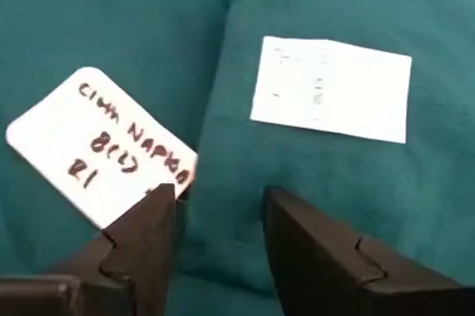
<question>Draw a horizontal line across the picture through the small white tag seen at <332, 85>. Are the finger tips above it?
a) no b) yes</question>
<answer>a)</answer>
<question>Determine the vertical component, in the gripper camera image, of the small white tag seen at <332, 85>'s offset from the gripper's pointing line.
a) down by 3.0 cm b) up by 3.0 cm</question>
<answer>b)</answer>
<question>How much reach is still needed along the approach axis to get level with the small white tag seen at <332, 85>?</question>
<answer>1.3 cm</answer>
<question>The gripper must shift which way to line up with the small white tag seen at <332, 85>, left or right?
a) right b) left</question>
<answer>a)</answer>
